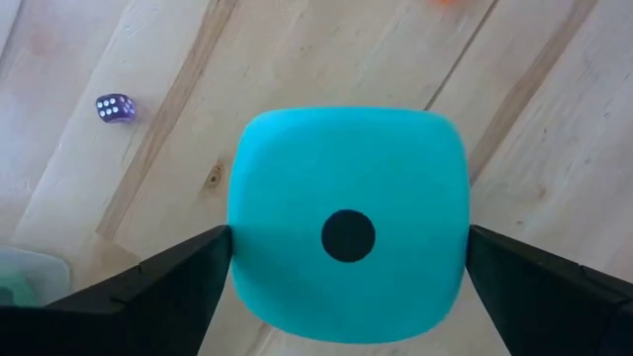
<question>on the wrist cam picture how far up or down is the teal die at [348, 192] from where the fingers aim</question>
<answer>1.8 cm up</answer>
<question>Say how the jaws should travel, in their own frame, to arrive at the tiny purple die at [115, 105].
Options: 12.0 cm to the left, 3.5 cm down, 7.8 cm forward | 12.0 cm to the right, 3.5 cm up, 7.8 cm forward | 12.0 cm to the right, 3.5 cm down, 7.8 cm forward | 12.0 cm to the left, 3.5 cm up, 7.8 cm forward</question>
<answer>12.0 cm to the left, 3.5 cm up, 7.8 cm forward</answer>
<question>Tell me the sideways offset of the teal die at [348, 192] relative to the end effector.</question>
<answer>0.1 cm to the left</answer>
